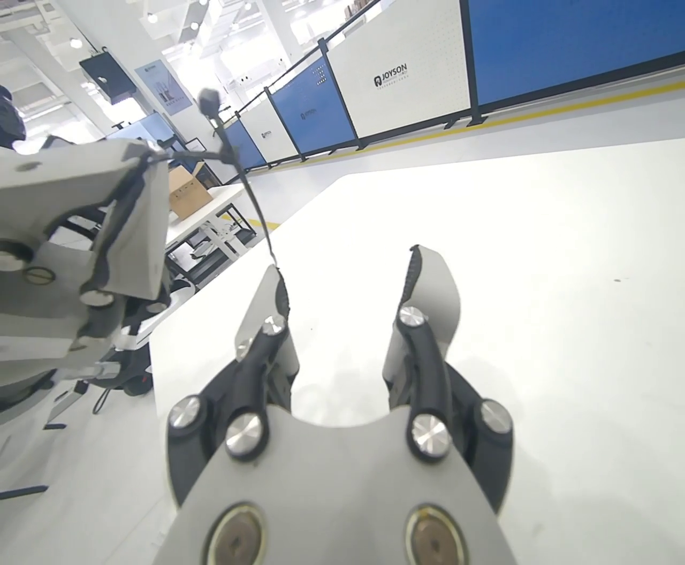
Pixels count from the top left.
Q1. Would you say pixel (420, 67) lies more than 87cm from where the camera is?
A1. Yes

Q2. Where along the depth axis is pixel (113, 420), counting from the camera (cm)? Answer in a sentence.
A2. From where the picture was taken, pixel (113, 420) is about 142.0cm away.

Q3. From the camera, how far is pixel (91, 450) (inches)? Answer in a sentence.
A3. The estimated depth of pixel (91, 450) from the camera is 51.4in.

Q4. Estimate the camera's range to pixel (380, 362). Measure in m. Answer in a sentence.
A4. Pixel (380, 362) lies at roughly 0.223m from the camera.

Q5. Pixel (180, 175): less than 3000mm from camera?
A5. Yes

